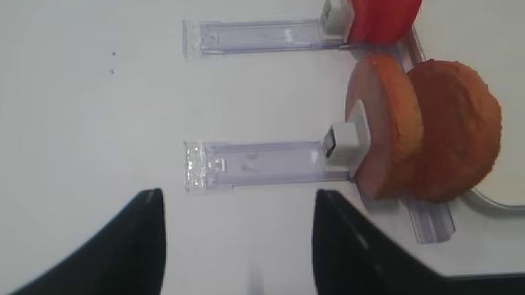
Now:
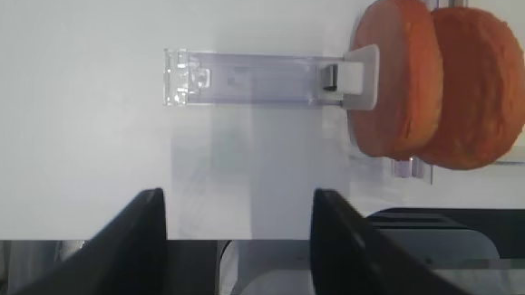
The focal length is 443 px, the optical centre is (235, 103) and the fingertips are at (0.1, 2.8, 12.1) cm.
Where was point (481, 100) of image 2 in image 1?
[457, 112]
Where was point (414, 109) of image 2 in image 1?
[397, 114]
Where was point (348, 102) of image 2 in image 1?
[352, 165]
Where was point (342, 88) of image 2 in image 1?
[340, 142]
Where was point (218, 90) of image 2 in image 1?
[233, 174]
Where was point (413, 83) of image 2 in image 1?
[389, 95]
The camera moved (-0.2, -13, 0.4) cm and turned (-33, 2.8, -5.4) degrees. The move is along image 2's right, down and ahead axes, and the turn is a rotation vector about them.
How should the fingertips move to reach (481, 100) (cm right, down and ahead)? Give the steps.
In image 1: (457, 112)
Lens distortion: small
Without the rotation = (457, 112) rotated by (33, -2.8, 5.4) degrees = (474, -143)
Disparity in y = -143 - 100 = -243 px
Pixels from centre = -143 - 103 = -246 px
Depth = (focal length * move down - pixels from centre * move ahead) / disparity = (443 * (-13) - (-246) * 0.4) / (-243) = (-5759 - (-98.4)) / (-243) = -5660.6 / (-243) = 23.3 cm
Right of the camera = (x - centre x) * depth / focal length = (481 - 235) * 23.3 / 443 = 12.9 cm
Down from the camera = (y - centre y) * depth / focal length = (100 - 103) * 23.3 / 443 = -0.2 cm
Offset = (right, down, depth) - fingertips = (12.9, -0.2, 23.3) - (0.1, 2.8, 12.1) = (12.8, -3.0, 11.2) cm
Between the fingers? no
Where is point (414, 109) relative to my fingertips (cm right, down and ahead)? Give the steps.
In image 1: (397, 114)
Lens distortion: small
Without the rotation = (397, 114) rotated by (33, -2.8, 5.4) degrees = (407, -148)
Disparity in y = -148 - 109 = -257 px
Pixels from centre = -148 - 103 = -251 px
Depth = (focal length * move down - pixels from centre * move ahead) / disparity = (443 * (-13) - (-251) * 0.4) / (-257) = (-5759 - (-100.4)) / (-257) = -5658.6 / (-257) = 22.0 cm
Right of the camera = (x - centre x) * depth / focal length = (414 - 235) * 22.0 / 443 = 8.9 cm
Down from the camera = (y - centre y) * depth / focal length = (109 - 103) * 22.0 / 443 = 0.3 cm
Offset = (right, down, depth) - fingertips = (8.9, 0.3, 22.0) - (0.1, 2.8, 12.1) = (8.8, -2.5, 9.9) cm
Between the fingers? no
